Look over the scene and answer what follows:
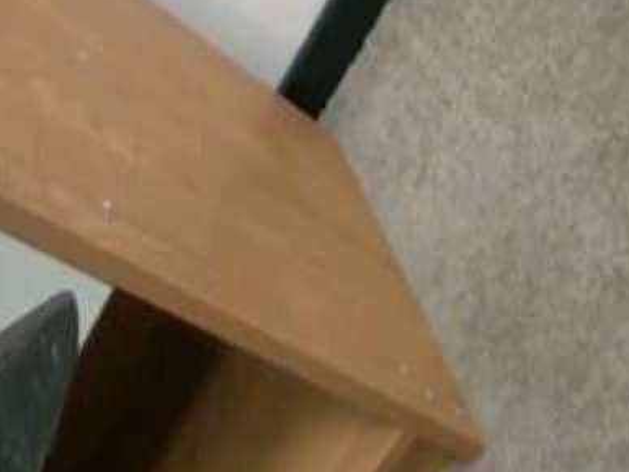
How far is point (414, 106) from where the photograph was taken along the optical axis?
0.722 meters

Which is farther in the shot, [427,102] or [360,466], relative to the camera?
[427,102]

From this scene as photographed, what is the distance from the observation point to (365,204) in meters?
0.718

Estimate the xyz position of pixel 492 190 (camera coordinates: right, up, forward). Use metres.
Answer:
(0.141, 0.027, 0.624)

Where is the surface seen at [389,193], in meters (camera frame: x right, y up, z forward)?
(0.068, 0.029, 0.713)

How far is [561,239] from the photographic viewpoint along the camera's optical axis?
1.846 ft

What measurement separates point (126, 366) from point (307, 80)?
27.9cm

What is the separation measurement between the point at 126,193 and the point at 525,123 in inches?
12.84

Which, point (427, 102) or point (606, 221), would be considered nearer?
point (606, 221)

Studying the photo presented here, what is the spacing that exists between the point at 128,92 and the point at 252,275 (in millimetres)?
132

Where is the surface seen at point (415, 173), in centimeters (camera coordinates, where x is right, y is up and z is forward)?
(8.9, 4.1, 69.5)

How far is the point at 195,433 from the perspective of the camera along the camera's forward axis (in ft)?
2.279

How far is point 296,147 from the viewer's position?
2.276ft

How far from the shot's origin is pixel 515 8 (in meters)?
0.659

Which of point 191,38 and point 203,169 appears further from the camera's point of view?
point 191,38

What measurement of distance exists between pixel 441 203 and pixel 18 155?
370 millimetres

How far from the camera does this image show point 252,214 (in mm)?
537

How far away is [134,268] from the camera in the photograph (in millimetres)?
397

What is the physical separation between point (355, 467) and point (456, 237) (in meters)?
0.174

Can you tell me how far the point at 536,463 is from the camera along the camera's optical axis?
20.75 inches

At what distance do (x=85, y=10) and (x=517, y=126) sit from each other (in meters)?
0.331
